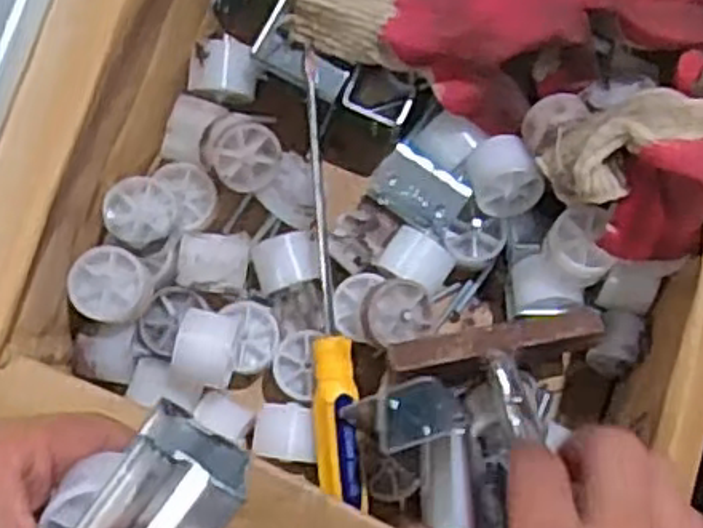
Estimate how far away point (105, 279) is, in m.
0.421
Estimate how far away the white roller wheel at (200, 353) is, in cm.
44.0
